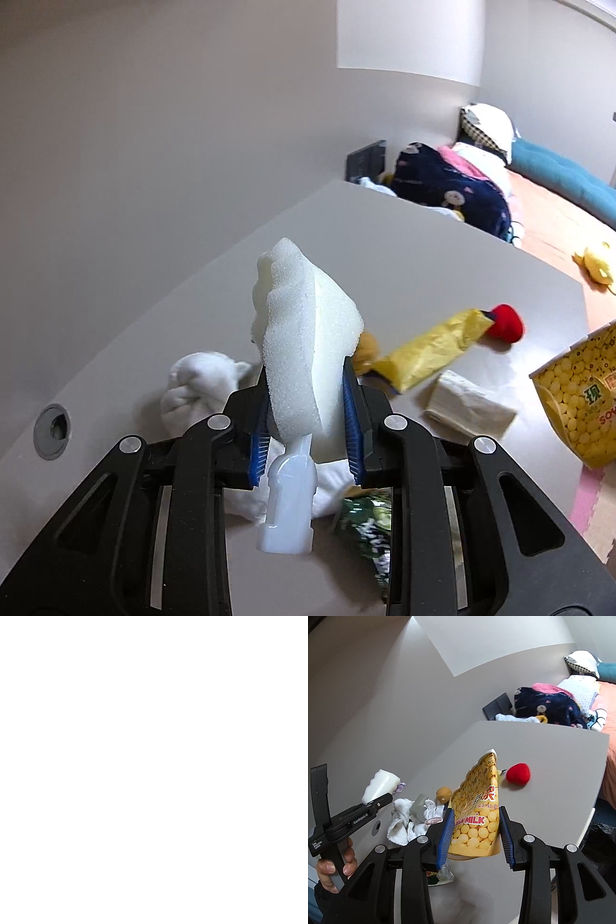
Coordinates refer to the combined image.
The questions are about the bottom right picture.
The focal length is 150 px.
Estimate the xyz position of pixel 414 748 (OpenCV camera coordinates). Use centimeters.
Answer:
(-16.8, -7.4, 49.3)

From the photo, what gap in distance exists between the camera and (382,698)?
380mm

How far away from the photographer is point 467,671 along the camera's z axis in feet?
1.647

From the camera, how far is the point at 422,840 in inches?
2.96

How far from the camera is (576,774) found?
20.2cm

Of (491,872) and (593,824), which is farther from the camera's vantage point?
(593,824)

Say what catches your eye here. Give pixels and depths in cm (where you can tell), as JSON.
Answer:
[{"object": "yellow snack bag", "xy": [476, 812], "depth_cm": 10.7}, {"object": "black trash bag", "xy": [606, 847]}, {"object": "red plush", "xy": [518, 773], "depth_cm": 25.2}, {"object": "brown plush", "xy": [444, 794], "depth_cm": 32.2}]

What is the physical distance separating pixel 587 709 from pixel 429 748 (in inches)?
31.57

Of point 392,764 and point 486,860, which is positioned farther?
point 392,764

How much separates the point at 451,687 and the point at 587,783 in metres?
0.527

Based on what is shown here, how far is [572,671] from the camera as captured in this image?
101.3 centimetres

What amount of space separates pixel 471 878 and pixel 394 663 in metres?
0.600

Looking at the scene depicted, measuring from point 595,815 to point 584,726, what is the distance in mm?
623

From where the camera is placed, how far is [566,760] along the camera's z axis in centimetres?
23.4

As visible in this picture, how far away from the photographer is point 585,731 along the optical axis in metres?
0.247

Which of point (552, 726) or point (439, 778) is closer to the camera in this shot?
point (552, 726)

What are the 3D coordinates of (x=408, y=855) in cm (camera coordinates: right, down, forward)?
(-2.8, 4.3, 6.1)

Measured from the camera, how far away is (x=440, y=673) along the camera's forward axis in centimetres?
45.4
